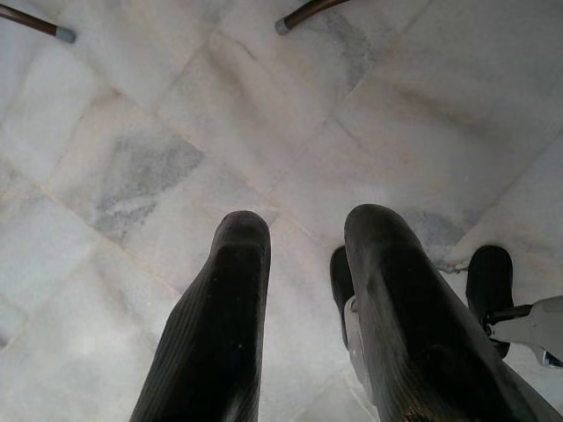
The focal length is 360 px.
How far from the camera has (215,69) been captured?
0.67m

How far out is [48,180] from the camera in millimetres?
708

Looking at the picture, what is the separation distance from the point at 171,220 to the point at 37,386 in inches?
17.19

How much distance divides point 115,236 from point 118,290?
0.11 metres

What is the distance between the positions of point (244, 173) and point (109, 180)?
0.27 meters

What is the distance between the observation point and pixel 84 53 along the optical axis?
699 mm

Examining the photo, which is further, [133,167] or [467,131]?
[133,167]

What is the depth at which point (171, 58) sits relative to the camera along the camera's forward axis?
682mm

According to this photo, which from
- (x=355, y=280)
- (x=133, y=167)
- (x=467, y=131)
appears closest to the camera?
(x=355, y=280)

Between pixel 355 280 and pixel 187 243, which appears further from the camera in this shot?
pixel 187 243

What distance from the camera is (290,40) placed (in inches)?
25.99

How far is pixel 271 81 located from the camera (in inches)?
26.07

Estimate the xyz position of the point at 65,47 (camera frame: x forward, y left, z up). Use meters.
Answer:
(0.703, 0.428, 0.320)

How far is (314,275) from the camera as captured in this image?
652 millimetres

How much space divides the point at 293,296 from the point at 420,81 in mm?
449

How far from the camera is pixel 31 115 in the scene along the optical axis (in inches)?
27.94

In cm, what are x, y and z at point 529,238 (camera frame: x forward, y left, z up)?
(61.8, -42.5, -4.9)

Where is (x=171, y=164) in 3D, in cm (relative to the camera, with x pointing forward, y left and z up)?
(68.1, 21.1, 8.6)

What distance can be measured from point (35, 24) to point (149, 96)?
231 millimetres

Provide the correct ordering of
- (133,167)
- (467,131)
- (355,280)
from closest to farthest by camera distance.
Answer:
(355,280) < (467,131) < (133,167)

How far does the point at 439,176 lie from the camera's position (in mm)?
631

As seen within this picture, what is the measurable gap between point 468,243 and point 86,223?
713 millimetres
